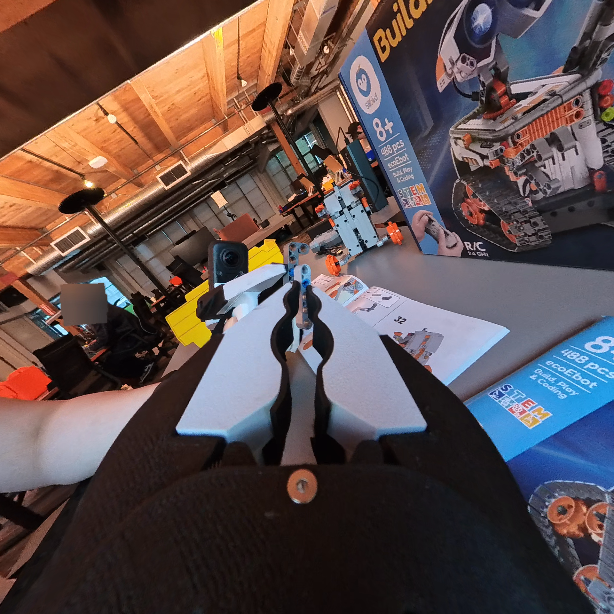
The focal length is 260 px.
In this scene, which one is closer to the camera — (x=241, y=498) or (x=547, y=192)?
(x=241, y=498)

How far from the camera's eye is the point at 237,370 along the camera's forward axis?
0.080 meters

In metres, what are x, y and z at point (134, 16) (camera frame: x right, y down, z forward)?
(-1.459, -2.461, 2.182)

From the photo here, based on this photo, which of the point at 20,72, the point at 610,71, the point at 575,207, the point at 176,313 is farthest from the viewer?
the point at 20,72

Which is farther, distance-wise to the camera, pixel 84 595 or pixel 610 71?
pixel 610 71

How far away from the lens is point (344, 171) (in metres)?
3.315

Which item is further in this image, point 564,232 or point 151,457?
point 564,232

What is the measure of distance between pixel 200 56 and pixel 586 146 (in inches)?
225.04

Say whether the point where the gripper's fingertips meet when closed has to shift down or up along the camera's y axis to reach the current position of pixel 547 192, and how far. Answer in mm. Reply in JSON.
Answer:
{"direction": "up", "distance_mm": 61}

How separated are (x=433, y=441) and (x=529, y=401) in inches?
4.16

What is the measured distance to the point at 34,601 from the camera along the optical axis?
4.0 centimetres

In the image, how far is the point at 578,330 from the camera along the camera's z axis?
0.149 m

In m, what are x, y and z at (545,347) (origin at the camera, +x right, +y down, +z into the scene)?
(0.140, 0.024, 0.152)

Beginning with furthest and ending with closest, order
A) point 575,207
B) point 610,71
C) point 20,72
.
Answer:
point 20,72 → point 575,207 → point 610,71

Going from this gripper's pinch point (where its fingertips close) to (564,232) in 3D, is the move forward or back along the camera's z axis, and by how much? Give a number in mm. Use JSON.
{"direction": "forward", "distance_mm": 21}

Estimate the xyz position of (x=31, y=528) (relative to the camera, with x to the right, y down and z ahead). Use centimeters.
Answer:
(-184.8, 148.3, 172.8)

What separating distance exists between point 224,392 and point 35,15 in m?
3.556

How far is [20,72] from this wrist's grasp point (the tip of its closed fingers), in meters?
3.698

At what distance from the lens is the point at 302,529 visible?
0.045 meters

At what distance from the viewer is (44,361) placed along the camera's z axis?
1906 mm

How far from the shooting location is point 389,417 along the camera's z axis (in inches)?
2.64

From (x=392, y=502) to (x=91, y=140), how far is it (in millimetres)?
5901

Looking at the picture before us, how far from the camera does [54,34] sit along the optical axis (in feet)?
6.869

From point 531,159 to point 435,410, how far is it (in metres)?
0.188

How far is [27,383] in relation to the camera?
2.387 m

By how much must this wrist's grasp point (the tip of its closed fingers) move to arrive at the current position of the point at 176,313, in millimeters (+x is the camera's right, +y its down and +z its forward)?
(-268, 27, 380)

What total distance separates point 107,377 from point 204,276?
163.4cm
